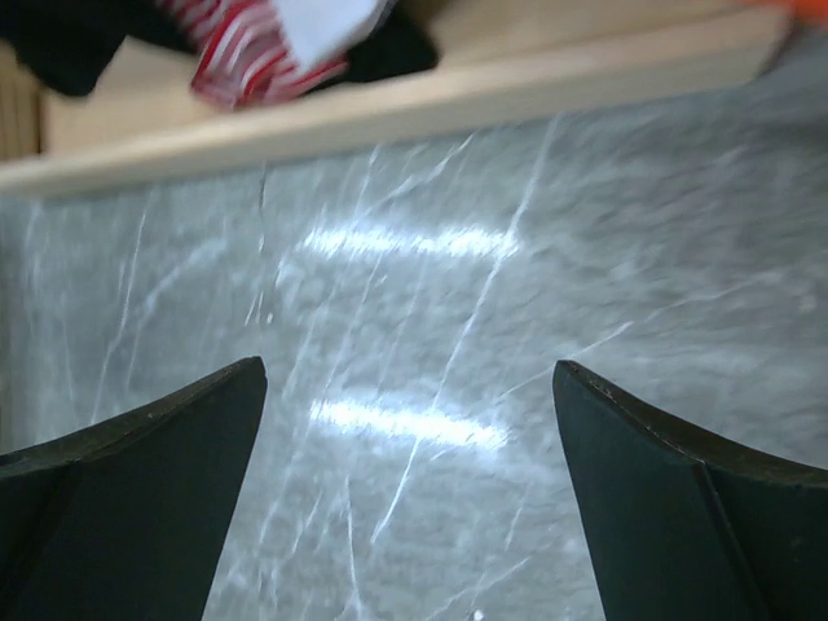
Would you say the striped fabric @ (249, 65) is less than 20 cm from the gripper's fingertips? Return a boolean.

false

